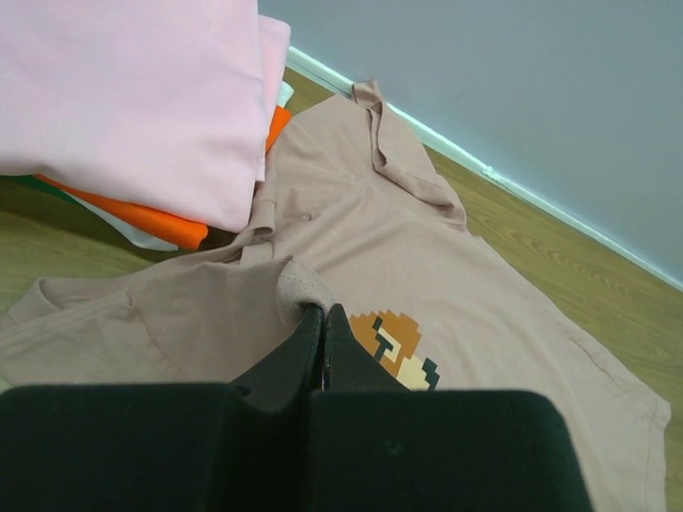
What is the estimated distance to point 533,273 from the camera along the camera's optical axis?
0.515 metres

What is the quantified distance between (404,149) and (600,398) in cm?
37.6

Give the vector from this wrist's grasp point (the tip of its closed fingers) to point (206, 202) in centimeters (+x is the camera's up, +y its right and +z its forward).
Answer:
(5.7, -8.4, 12.4)

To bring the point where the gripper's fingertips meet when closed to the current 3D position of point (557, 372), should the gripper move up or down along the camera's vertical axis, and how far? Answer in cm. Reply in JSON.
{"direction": "down", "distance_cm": 10.9}

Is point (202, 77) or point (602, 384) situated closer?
point (202, 77)

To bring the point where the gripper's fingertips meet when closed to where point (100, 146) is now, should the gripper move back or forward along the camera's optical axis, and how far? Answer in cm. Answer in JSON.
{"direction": "forward", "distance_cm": 7.9}

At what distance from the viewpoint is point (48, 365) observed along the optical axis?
9.87 inches

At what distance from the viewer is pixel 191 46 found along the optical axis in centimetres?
28.5

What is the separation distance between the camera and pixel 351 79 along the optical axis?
47.9cm

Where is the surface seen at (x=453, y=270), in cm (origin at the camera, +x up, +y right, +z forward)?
(-1.0, 11.7, 44.8)

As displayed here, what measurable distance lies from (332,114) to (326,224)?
5.24 inches

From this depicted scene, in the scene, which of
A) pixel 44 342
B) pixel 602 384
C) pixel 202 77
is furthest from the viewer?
pixel 602 384

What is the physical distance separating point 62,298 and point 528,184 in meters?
0.548

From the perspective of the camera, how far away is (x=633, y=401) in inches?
20.58

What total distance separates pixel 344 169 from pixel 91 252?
0.237 m

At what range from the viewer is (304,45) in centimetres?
45.1

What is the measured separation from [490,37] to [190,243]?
1.140 ft

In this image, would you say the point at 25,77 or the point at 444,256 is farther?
the point at 444,256

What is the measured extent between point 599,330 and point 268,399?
0.589m

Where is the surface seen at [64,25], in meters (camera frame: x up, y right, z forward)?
(0.139, -0.164, 0.243)

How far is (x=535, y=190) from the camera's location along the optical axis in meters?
0.579

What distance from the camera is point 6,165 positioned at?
0.210 metres

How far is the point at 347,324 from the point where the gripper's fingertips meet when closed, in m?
0.028

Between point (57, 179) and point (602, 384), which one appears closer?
point (57, 179)

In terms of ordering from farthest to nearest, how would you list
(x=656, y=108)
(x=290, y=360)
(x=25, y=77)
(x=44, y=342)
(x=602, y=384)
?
(x=602, y=384) → (x=656, y=108) → (x=44, y=342) → (x=25, y=77) → (x=290, y=360)

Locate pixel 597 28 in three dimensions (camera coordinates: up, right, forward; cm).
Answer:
(21.4, 23.2, 37.9)

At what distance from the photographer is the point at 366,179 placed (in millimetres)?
429
